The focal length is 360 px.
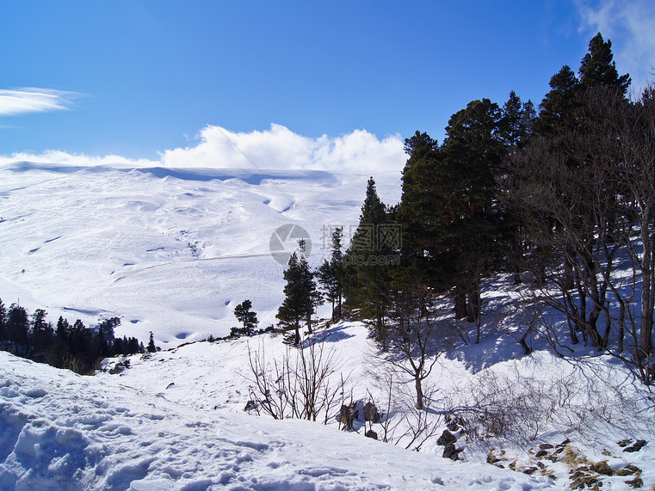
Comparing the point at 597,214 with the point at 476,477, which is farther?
the point at 597,214

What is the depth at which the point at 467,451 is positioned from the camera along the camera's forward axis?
383 inches

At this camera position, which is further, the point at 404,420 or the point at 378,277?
the point at 378,277

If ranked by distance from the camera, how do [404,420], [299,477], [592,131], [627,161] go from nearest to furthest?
[299,477] → [627,161] → [592,131] → [404,420]

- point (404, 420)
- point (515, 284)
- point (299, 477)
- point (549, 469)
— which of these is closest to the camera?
point (299, 477)

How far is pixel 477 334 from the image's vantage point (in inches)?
692

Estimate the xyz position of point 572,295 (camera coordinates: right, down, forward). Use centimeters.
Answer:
(1213, 247, 1728)

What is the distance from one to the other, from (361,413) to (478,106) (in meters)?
16.0

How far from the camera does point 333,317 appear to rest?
42.8 m

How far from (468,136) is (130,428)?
18.8 m

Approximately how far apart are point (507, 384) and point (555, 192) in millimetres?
7103

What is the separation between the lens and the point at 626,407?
28.9ft

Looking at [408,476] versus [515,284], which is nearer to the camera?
[408,476]

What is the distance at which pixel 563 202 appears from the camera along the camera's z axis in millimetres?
11247

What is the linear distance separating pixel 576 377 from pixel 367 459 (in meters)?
9.93

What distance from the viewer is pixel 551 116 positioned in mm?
18820

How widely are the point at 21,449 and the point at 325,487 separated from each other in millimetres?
3131

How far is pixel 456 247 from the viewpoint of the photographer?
18696 mm

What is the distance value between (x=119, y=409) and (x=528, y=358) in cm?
1423

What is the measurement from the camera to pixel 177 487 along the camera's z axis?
3.44 metres

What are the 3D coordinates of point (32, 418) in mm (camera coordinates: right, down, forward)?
(-3289, 1933, 4058)

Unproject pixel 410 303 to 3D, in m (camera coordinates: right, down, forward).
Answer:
(4.15, 2.92, 17.67)

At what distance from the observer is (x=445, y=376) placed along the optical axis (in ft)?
54.3
